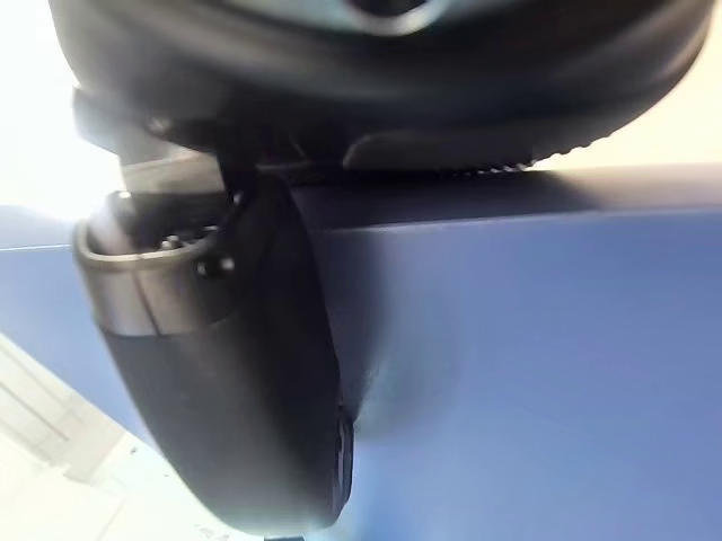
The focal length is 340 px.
<question>Camera distance of pixel x=355, y=301?</question>
<answer>6.8 cm</answer>
<question>distance from camera to pixel x=495, y=167?</question>
<answer>7.0 cm</answer>
<question>Does the gap between the lens and pixel x=686, y=258 exceed 4 cm? Reply YES or NO.</question>
<answer>YES</answer>
<question>Please estimate how far pixel x=355, y=301 lies from pixel x=327, y=496.</question>
<answer>4.1 cm</answer>
<question>Estimate depth: pixel x=327, y=496.</question>
<answer>7.1 cm</answer>
<question>How far back from the lens is pixel x=324, y=152?</question>
<answer>6.1 cm</answer>
<question>Range to pixel x=133, y=134?</question>
<answer>5.2 cm</answer>
